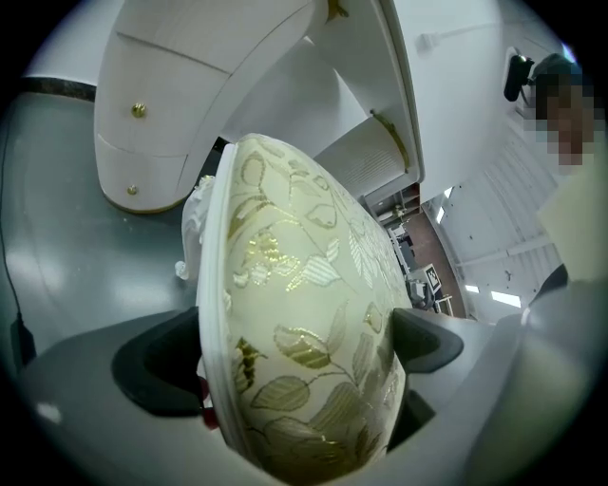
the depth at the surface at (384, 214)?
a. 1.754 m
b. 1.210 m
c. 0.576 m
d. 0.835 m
a.
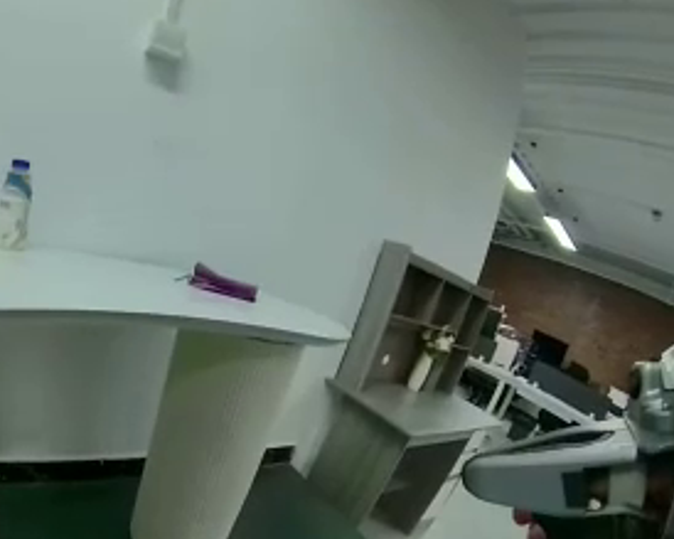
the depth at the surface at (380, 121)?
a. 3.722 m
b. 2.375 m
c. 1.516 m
c.
